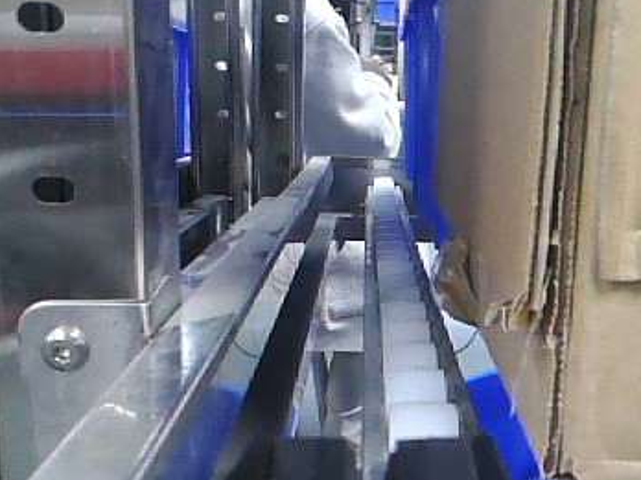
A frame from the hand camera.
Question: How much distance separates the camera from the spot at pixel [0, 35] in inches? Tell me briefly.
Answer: The depth of the spot at pixel [0, 35] is 9.9 inches.

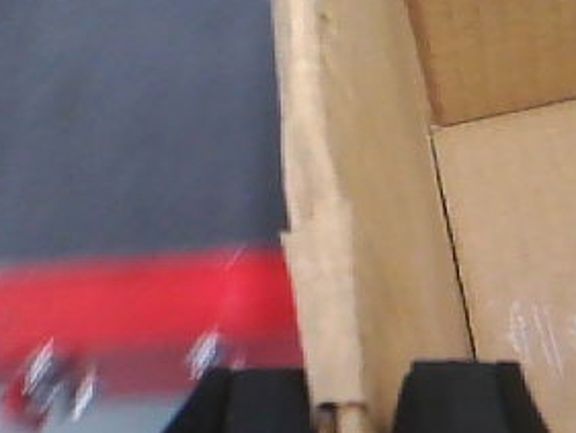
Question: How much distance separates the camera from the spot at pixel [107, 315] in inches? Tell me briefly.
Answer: The depth of the spot at pixel [107, 315] is 18.8 inches.

